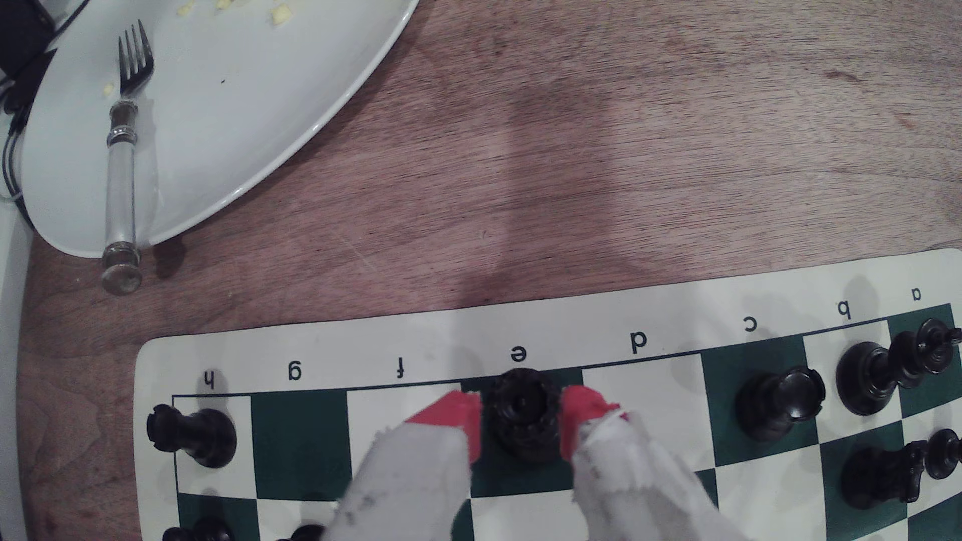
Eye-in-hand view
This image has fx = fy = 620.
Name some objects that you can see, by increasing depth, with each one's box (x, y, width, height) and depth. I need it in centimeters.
- silver fork: [101, 20, 53, 275]; 17.7 cm
- green and white chessboard: [134, 250, 828, 291]; 19.0 cm
- white plate: [21, 0, 396, 258]; 22.8 cm

